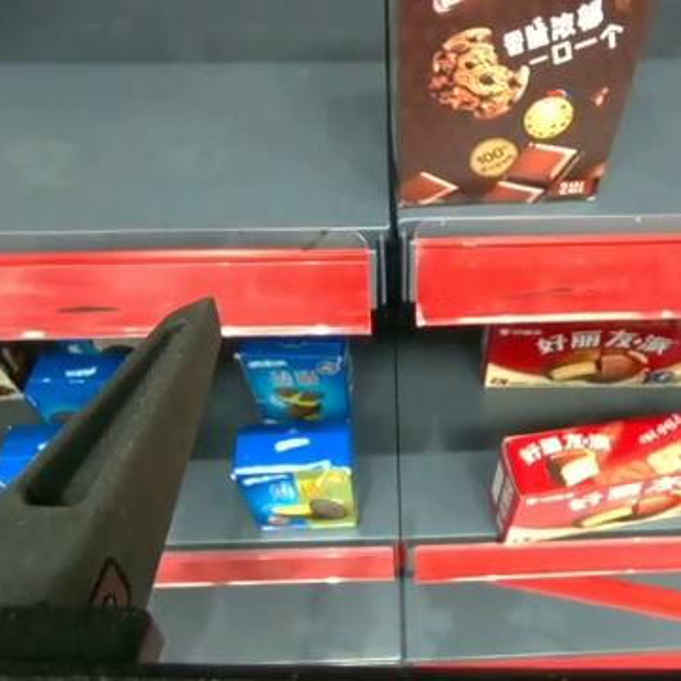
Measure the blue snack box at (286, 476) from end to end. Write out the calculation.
Actual span ~ 9.5 cm
Endpoints: (233, 479), (350, 474)
Apparent span = sqrt((350 - 233)**2 + (479 - 474)**2) = 117 px
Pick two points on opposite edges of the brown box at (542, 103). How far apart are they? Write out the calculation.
Actual span ~ 8.6 cm
Endpoints: (396, 103), (623, 103)
Apparent span = 623 - 396 = 227 px
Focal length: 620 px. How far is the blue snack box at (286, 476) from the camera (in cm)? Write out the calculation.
Distance from the camera = focal length * actual span / apparent span = 620 * 9.5 / 117 = 50.3 cm
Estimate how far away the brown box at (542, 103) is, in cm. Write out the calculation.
Distance from the camera = focal length * actual span / apparent span = 620 * 8.6 / 227 = 23.5 cm
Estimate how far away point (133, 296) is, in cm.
27.1
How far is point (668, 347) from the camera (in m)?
0.61
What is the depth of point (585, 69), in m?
0.22
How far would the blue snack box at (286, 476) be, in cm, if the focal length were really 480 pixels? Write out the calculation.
Distance from the camera = focal length * actual span / apparent span = 480 * 9.5 / 117 = 39.0 cm
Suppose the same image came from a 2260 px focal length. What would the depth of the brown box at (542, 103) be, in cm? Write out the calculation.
Distance from the camera = focal length * actual span / apparent span = 2260 * 8.6 / 227 = 85.6 cm
